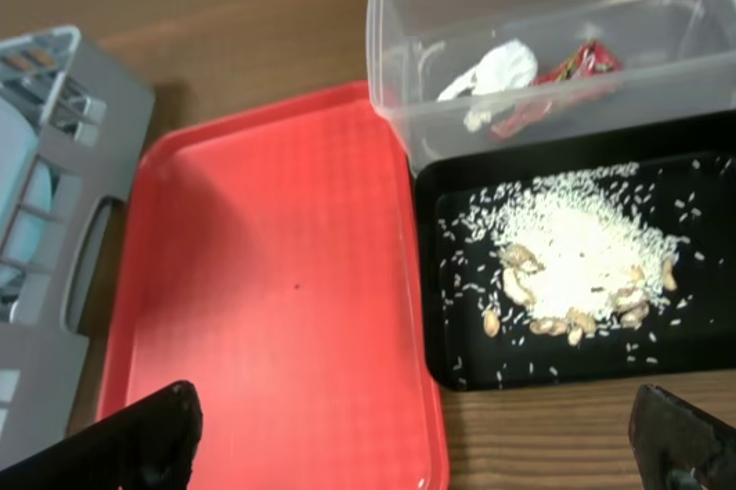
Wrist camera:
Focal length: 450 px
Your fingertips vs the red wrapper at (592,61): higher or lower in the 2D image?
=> The fingertips are lower in the 2D image.
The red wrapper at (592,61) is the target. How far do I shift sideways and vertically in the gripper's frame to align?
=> Shift 159mm to the right and 50mm up.
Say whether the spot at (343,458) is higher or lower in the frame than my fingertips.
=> In the frame, the spot at (343,458) appears lower than the fingertips.
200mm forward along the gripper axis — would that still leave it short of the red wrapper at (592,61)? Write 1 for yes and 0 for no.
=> 1
